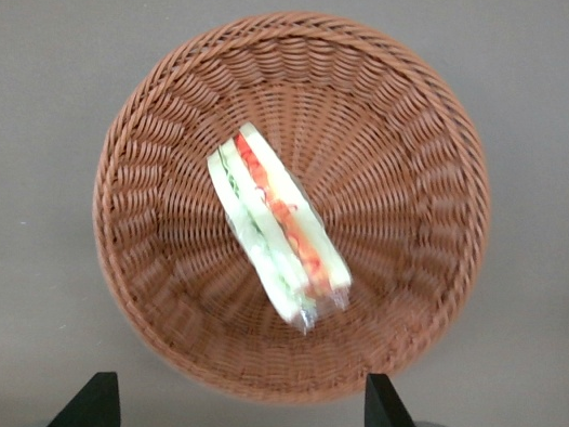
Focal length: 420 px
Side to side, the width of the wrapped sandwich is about 52 mm.
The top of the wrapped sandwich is 129 mm above the table.
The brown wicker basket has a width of 286 mm.
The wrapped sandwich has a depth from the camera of 248 mm.
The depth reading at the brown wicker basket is 339 mm.
